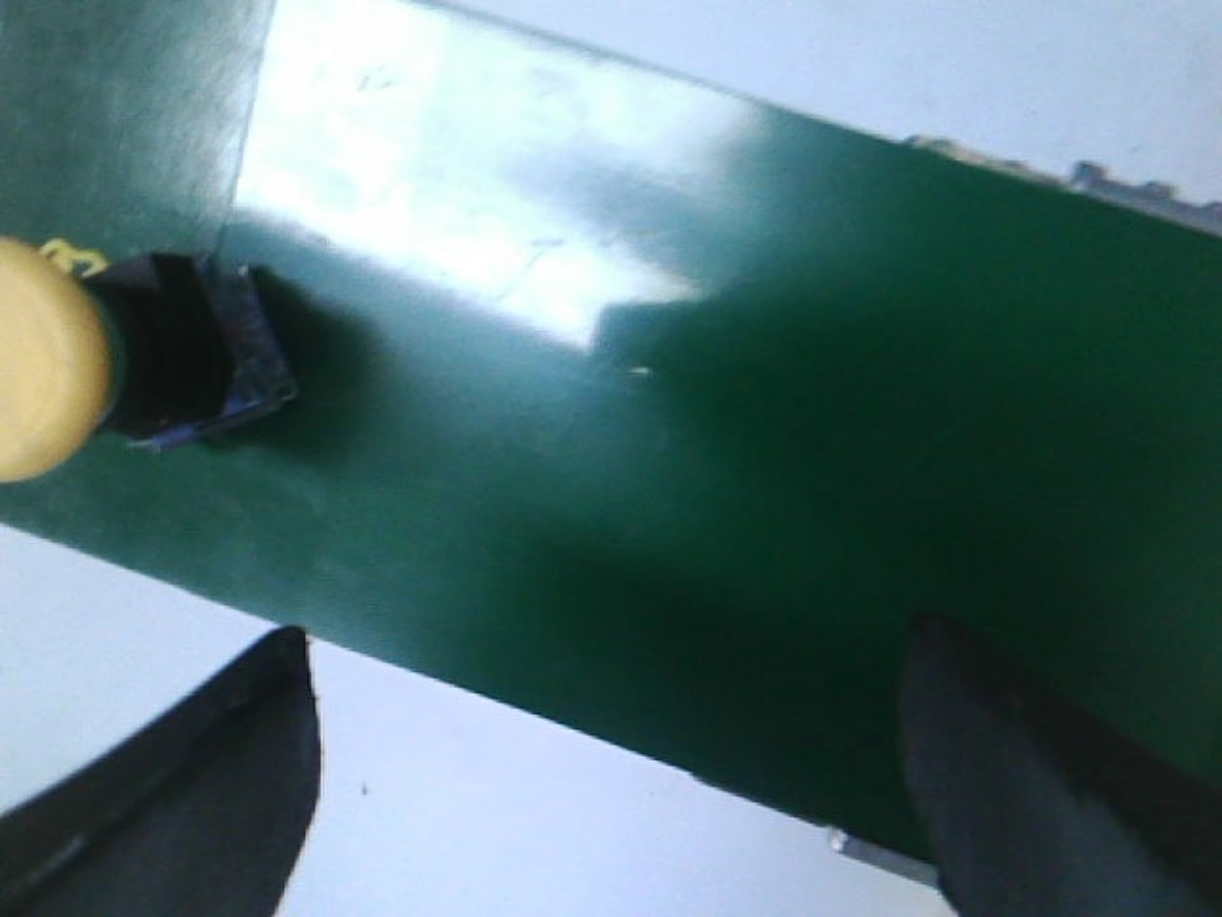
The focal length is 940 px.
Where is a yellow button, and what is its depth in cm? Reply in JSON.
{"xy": [52, 333], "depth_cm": 13.8}
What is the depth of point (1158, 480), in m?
0.201
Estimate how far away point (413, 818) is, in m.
0.295
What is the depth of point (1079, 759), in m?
0.081
